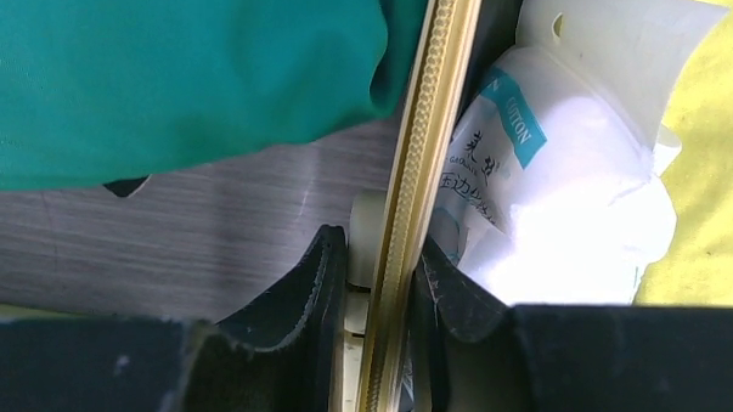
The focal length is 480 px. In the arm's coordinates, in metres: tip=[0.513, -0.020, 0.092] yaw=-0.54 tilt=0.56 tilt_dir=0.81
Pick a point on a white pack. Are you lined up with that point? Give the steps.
White pack: at (554, 213)
Spot straight below the gripper: (379, 234)
Error right in the picture ~ 0.039 m
Error up in the picture ~ 0.021 m
Picture right, in the arm's axes = (cos(yaw), sin(yaw)) = (cos(-0.54), sin(-0.54)) = (0.858, -0.514)
Picture up, in the arm's axes = (-sin(yaw), cos(yaw)) = (0.514, 0.858)
Move = error right * picture right + error up * picture up = 0.039 * (0.858, -0.514) + 0.021 * (0.514, 0.858) = (0.044, -0.002) m
Target = tip + move = (0.513, -0.020) + (0.044, -0.002) = (0.557, -0.022) m
Distance to move = sqrt(0.044**2 + (-0.002)**2) = 0.044 m
Lined up (within 0.02 m)? 0.044 >= 0.02, so no
